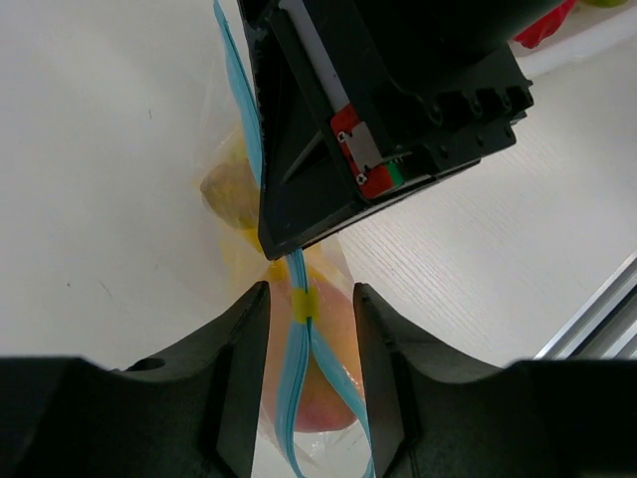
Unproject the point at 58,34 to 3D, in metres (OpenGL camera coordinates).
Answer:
(-0.223, 0.177, -0.327)

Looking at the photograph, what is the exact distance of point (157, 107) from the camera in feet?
1.085

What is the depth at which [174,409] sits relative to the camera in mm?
50

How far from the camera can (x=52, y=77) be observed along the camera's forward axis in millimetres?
327

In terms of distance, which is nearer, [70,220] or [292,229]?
[292,229]

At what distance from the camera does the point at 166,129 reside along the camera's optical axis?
331 mm

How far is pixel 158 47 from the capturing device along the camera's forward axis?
1.083ft

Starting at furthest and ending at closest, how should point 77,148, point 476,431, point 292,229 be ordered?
point 77,148, point 292,229, point 476,431

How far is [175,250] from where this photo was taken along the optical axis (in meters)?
0.333

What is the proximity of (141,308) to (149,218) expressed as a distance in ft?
0.254

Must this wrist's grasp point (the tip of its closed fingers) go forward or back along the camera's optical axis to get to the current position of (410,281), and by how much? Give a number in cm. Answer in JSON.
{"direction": "forward", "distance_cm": 19.2}

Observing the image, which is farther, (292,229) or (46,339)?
(46,339)

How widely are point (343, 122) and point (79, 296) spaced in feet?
1.091

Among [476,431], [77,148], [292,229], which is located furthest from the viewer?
[77,148]

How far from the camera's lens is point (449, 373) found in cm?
6.6

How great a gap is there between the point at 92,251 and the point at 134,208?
52 mm

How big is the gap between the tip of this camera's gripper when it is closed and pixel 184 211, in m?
0.221

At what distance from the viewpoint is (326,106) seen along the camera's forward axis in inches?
3.41

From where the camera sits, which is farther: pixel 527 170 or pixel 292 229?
pixel 527 170

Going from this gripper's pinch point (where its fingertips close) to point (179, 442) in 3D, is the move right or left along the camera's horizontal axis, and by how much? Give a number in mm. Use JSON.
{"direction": "left", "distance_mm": 19}

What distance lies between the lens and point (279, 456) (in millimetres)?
339

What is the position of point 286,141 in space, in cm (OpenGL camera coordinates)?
(-1.2, 3.4, -13.2)

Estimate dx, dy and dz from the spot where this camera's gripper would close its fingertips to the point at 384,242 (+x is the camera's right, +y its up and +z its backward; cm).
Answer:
(5.8, 1.9, -19.1)

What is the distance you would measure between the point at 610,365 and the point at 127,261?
353mm

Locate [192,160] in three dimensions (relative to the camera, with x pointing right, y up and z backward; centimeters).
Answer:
(-10.9, 7.0, -33.2)

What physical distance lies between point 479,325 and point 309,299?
0.237 metres

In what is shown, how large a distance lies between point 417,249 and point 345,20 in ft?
0.929
